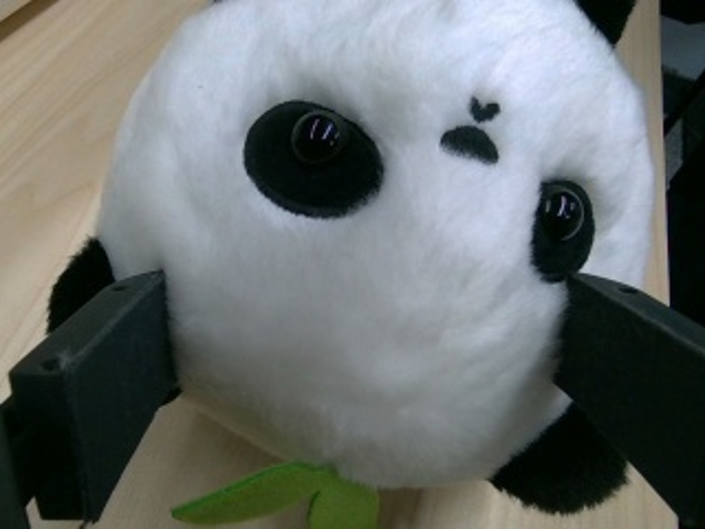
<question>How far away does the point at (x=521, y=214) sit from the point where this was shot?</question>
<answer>9.1 centimetres.</answer>
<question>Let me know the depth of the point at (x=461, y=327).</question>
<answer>9.1 centimetres.</answer>
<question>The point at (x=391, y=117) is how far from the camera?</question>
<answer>8.5 centimetres.</answer>
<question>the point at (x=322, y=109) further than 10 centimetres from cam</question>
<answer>No.</answer>
